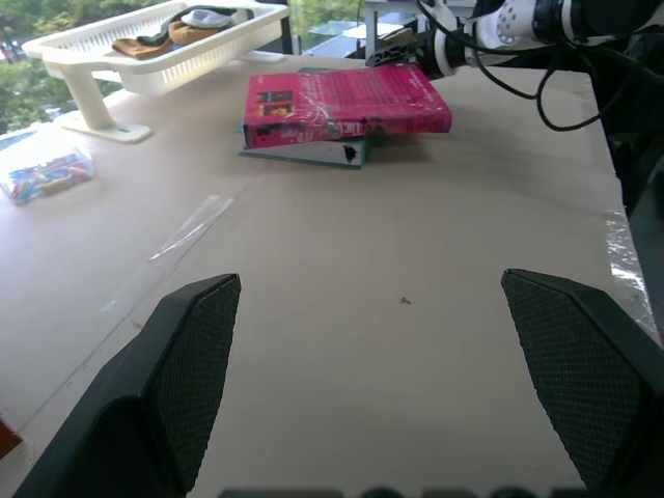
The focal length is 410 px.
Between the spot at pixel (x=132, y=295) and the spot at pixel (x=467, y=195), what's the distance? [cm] 32 cm.
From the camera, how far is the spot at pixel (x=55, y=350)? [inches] 11 in.
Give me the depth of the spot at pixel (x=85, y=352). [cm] 29 cm.
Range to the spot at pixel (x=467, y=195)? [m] 0.41 m.
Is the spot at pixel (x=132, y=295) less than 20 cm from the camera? No.
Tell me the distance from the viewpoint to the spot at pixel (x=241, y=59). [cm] 73 cm.
